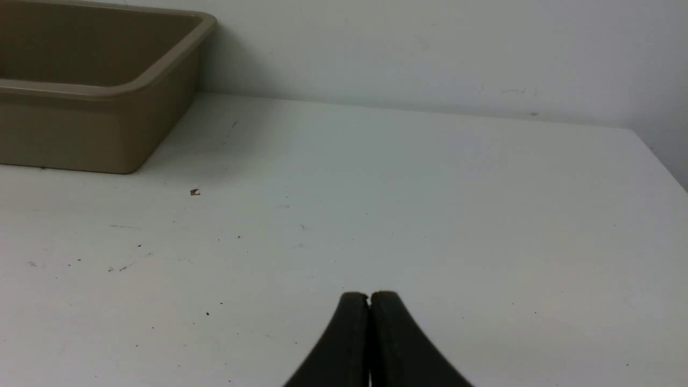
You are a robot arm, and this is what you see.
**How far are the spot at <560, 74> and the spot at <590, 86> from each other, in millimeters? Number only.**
36

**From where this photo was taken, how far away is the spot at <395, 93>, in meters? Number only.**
0.542

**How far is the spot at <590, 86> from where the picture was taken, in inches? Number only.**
20.4

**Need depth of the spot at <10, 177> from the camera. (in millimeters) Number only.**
375

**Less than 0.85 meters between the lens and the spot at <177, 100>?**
yes

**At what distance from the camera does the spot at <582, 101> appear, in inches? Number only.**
20.9

